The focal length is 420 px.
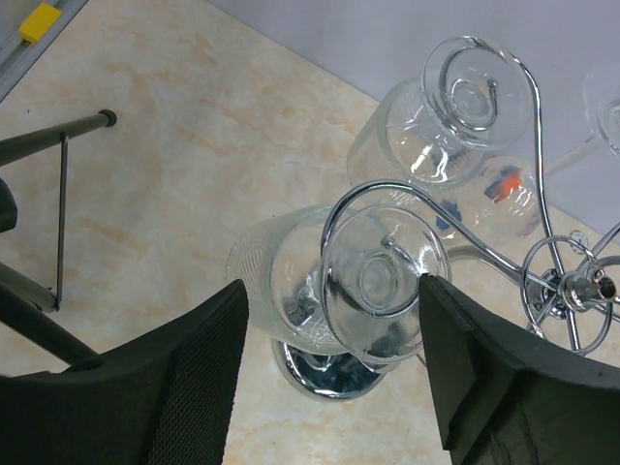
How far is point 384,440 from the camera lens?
1.538 ft

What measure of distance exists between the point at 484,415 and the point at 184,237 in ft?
1.372

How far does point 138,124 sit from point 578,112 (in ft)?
1.719

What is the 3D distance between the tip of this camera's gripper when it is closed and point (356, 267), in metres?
0.011

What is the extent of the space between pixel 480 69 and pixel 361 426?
40.3 cm

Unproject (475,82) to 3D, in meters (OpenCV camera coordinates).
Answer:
(0.078, -0.070, 0.191)

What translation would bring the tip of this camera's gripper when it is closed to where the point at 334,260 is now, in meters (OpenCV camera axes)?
(-0.001, -0.009, 0.005)

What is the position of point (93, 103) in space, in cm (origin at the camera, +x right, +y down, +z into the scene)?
(-23.6, -14.2, 47.3)

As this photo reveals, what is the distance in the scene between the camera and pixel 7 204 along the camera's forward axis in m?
0.195

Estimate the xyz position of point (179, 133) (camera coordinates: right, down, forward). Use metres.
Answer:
(-0.150, -0.115, 0.494)

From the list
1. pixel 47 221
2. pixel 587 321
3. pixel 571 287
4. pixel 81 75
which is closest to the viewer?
pixel 571 287

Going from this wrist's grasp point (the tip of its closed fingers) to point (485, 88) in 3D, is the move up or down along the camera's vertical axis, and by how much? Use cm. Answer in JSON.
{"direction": "up", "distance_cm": 8.7}

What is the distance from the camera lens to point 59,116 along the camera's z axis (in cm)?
45.8

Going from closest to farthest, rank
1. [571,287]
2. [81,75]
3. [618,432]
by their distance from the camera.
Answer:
[618,432] < [571,287] < [81,75]

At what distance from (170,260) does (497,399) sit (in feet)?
1.374

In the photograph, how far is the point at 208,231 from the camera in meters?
0.474

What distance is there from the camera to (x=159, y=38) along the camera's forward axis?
519 millimetres

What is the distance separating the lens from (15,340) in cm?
39.4

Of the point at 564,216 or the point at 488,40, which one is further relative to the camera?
the point at 564,216

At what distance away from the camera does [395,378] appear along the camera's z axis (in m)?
0.493

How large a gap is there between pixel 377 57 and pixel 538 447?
1.779 ft

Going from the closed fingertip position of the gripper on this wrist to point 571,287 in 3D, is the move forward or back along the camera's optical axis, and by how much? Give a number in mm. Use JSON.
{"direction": "forward", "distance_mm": 34}

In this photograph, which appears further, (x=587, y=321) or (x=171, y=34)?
(x=587, y=321)

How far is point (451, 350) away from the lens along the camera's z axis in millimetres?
105

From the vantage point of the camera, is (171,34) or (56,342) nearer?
(56,342)

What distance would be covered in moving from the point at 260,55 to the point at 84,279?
0.346 m

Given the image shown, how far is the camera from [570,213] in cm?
65.9
